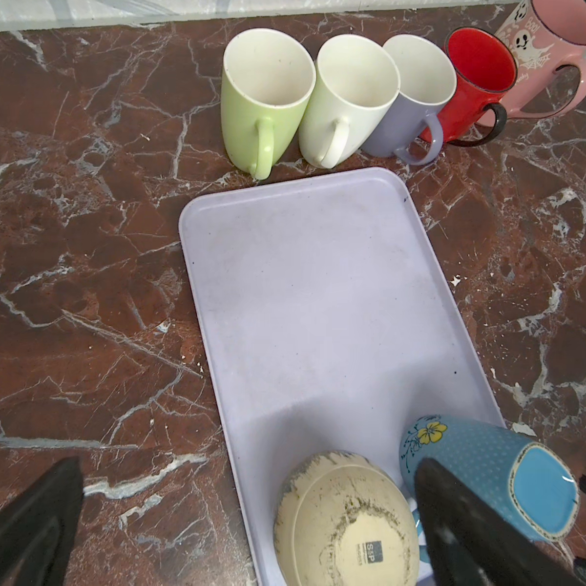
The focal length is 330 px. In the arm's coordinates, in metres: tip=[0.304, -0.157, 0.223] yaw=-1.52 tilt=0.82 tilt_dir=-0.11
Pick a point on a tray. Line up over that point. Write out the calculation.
Tray: at (340, 350)
Going straight down, the gripper lands at: (209, 437)
Error right in the picture ≈ 0.128 m
Error up in the picture ≈ 0.074 m
Picture right, in the arm's axes = (cos(yaw), sin(yaw)) = (cos(-1.52), sin(-1.52)) = (0.051, -0.999)
Picture up, in the arm's axes = (-sin(yaw), cos(yaw)) = (0.999, 0.051)
Move = error right × picture right + error up × picture up = 0.128 × (0.051, -0.999) + 0.074 × (0.999, 0.051) = (0.080, -0.124) m
Goal = tip + move = (0.304, -0.157) + (0.080, -0.124) = (0.384, -0.281) m
Distance to move = √(0.080² + (-0.124)²) = 0.148 m
Already lined up (within 0.02 m)? 0.148 ≥ 0.02, so no
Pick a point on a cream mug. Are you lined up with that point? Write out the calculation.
Cream mug: at (356, 90)
Going straight down, the gripper lands at: (209, 437)
Error right in the picture ≈ 0.140 m
Error up in the picture ≈ 0.321 m
Picture right, in the arm's axes = (cos(yaw), sin(yaw)) = (cos(-1.52), sin(-1.52)) = (0.051, -0.999)
Picture up, in the arm's axes = (-sin(yaw), cos(yaw)) = (0.999, 0.051)
Move = error right × picture right + error up × picture up = 0.140 × (0.051, -0.999) + 0.321 × (0.999, 0.051) = (0.328, -0.123) m
Goal = tip + move = (0.304, -0.157) + (0.328, -0.123) = (0.632, -0.280) m
Distance to move = √(0.328² + (-0.123)²) = 0.350 m
Lined up (within 0.02 m)? 0.350 ≥ 0.02, so no
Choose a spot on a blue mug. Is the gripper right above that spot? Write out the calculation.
Blue mug: at (509, 469)
Going straight down, the gripper lands at: (209, 437)
Error right in the picture ≈ 0.195 m
Error up in the picture ≈ -0.016 m
Picture right, in the arm's axes = (cos(yaw), sin(yaw)) = (cos(-1.52), sin(-1.52)) = (0.051, -0.999)
Picture up, in the arm's axes = (-sin(yaw), cos(yaw)) = (0.999, 0.051)
Move = error right × picture right + error up × picture up = 0.195 × (0.051, -0.999) + (-0.016) × (0.999, 0.051) = (-0.006, -0.196) m
Goal = tip + move = (0.304, -0.157) + (-0.006, -0.196) = (0.298, -0.353) m
Distance to move = √((-0.006)² + (-0.196)²) = 0.196 m
Lined up (within 0.02 m)? 0.196 ≥ 0.02, so no
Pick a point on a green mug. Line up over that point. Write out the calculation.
Green mug: at (268, 70)
Going straight down, the gripper lands at: (209, 437)
Error right in the picture ≈ 0.042 m
Error up in the picture ≈ 0.310 m
Picture right, in the arm's axes = (cos(yaw), sin(yaw)) = (cos(-1.52), sin(-1.52)) = (0.051, -0.999)
Picture up, in the arm's axes = (-sin(yaw), cos(yaw)) = (0.999, 0.051)
Move = error right × picture right + error up × picture up = 0.042 × (0.051, -0.999) + 0.310 × (0.999, 0.051) = (0.312, -0.026) m
Goal = tip + move = (0.304, -0.157) + (0.312, -0.026) = (0.616, -0.183) m
Distance to move = √(0.312² + (-0.026)²) = 0.313 m
Already lined up (within 0.02 m)? 0.313 ≥ 0.02, so no
